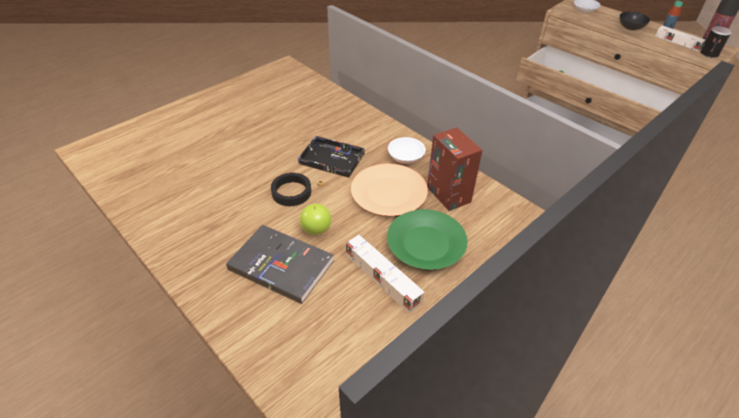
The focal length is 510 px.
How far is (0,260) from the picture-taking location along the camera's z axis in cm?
226.9

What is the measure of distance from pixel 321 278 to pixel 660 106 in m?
2.059

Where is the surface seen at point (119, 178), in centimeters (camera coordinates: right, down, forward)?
(-63.6, -7.9, 129.3)

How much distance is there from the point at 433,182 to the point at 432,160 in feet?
0.196

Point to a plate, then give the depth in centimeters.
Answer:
(389, 189), 126.8 centimeters

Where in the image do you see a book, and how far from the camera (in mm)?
(281,263), 1074 mm

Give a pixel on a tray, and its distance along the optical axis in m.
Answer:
[331, 156], 1.360 m

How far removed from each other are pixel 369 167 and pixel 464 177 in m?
0.267

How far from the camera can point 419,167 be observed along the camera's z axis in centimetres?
133.5

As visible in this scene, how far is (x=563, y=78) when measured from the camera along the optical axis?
2.371 meters

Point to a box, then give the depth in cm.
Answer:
(384, 273), 103.2 cm

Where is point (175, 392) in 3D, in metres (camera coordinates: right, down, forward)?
(-0.705, 0.667, 1.845)

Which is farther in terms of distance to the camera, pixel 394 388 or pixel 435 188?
pixel 435 188

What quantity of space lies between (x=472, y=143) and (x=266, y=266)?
1.737ft

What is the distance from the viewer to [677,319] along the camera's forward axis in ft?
6.858

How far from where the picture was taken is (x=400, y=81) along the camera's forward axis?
1.680 m

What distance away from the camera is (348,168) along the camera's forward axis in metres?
1.325

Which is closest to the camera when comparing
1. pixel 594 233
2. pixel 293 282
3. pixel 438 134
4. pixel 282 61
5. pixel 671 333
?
pixel 594 233

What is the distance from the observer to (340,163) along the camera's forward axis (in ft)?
4.396

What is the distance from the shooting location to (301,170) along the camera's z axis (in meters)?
1.323

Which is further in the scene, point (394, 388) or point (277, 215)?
point (277, 215)
